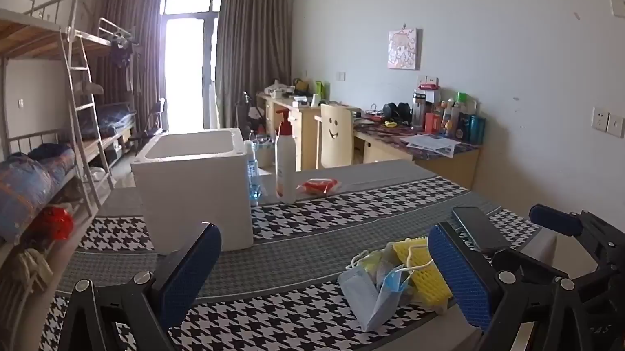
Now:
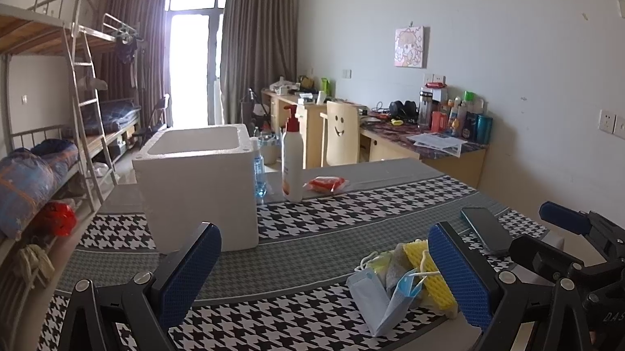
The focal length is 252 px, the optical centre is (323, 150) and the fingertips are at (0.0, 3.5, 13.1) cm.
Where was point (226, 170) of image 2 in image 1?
[222, 173]
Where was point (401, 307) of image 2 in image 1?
[389, 303]
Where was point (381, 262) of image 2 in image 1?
[372, 260]
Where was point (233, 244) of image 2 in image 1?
[229, 245]
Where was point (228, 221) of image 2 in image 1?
[225, 222]
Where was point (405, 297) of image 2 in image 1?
[391, 292]
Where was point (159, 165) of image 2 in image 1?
[156, 169]
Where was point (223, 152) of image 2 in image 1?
[218, 155]
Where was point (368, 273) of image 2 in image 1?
[359, 271]
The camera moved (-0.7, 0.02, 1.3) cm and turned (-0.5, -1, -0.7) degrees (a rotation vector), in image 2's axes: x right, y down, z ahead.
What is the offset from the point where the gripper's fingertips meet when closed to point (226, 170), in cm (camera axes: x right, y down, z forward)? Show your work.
Match in image 1: (222, 173)
Lens distortion: small
With the camera's turn undone = (222, 173) rotated by (0.5, 1, 0.7) degrees = (227, 169)
Parallax in x = 227 − 226 = 1 px, too small to triangulate
Depth ≈ 29.9 cm
Right of the camera ≈ -12.2 cm
Down from the camera ≈ 2.5 cm
From the fingertips = (right, down, depth) − fingertips = (-12.2, 2.5, 29.9) − (0.0, 3.5, 13.1) = (-12.2, -1.0, 16.8) cm
Between the fingers? no
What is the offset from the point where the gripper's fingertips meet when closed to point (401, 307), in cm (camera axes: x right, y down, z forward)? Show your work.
Match in image 1: (389, 303)
Lens distortion: too large to triangulate
Depth ≈ 18.8 cm
Right of the camera ≈ 7.1 cm
Down from the camera ≈ 14.3 cm
From the fingertips = (right, down, depth) − fingertips = (7.1, 14.3, 18.8) − (0.0, 3.5, 13.1) = (7.1, 10.8, 5.7) cm
Between the fingers? no
